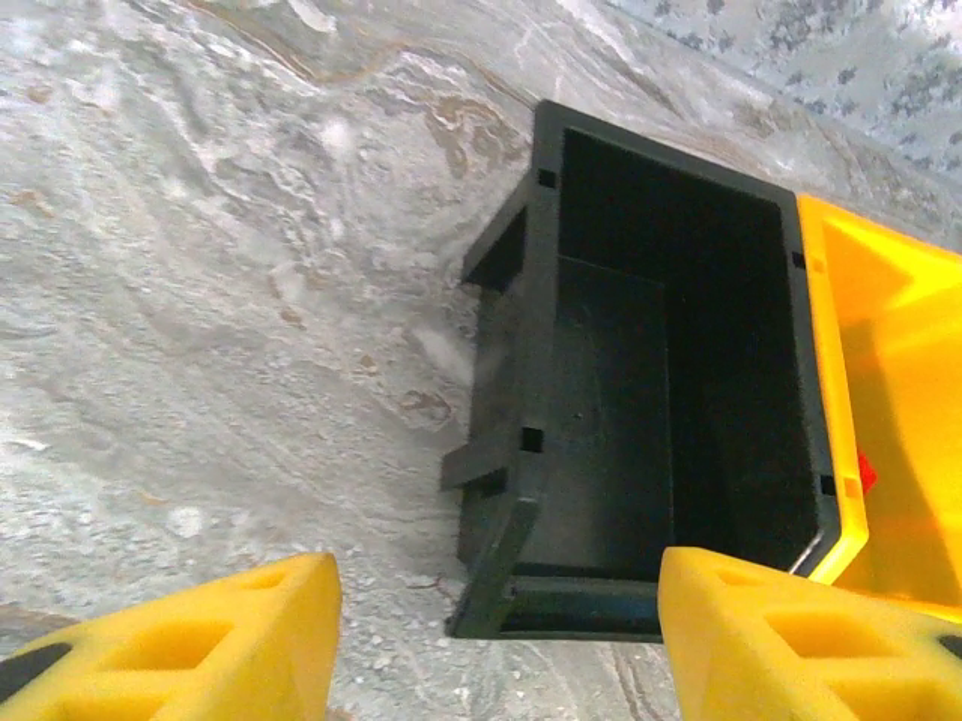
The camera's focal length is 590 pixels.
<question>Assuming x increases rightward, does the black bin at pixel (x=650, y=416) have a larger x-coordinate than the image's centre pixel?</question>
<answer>yes</answer>
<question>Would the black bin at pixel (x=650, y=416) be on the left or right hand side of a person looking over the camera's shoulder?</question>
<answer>right</answer>
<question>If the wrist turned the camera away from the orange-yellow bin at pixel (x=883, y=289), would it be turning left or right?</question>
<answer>left</answer>
